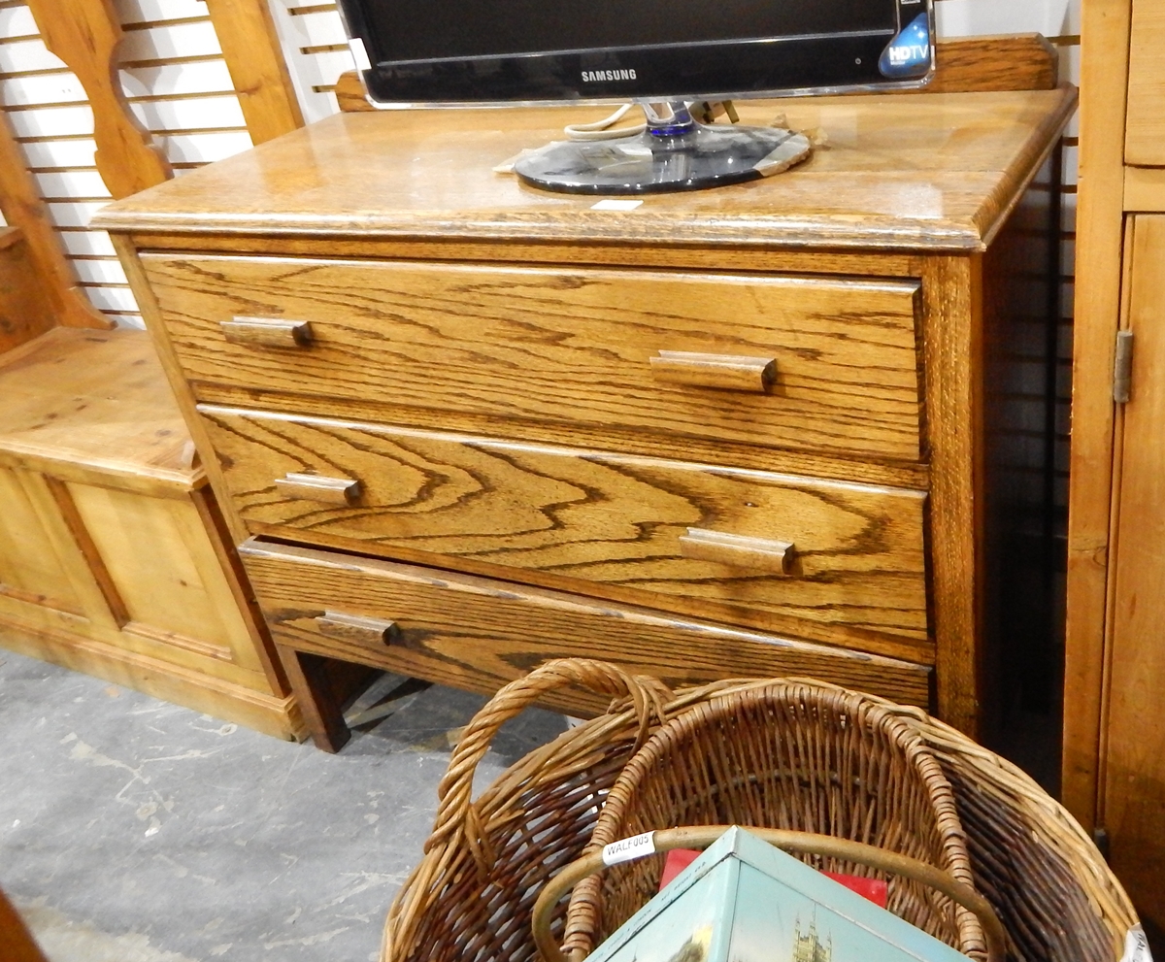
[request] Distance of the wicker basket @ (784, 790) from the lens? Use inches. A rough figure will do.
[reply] Approx. 67 inches
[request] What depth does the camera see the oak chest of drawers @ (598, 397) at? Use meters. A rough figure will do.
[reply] Approx. 1.66 meters
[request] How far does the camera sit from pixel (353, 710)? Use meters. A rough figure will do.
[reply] Approx. 2.34 meters
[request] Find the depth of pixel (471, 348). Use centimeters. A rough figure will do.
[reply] Approx. 170 centimeters
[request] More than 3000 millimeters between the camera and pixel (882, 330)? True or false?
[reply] False
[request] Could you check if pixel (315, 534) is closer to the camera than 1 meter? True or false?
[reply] False
